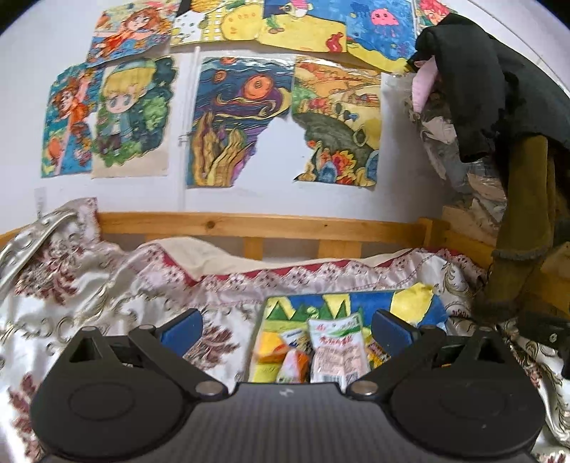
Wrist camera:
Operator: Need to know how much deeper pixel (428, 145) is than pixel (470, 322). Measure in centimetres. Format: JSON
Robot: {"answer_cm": 20.9}
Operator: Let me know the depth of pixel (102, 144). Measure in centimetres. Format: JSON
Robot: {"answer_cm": 57.4}
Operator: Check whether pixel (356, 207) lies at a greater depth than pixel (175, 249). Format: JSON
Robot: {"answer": true}
